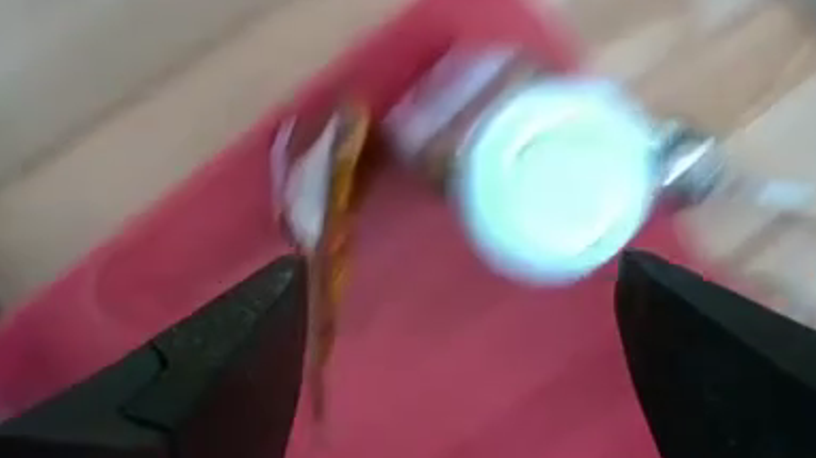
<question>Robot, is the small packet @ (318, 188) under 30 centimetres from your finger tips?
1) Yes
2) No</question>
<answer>1)</answer>
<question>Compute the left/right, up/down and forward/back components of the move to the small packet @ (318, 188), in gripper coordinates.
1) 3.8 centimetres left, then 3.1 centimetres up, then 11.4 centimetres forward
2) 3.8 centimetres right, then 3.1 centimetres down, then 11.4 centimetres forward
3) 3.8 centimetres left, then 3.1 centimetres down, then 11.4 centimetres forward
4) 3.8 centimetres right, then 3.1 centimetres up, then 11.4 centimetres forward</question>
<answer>3)</answer>
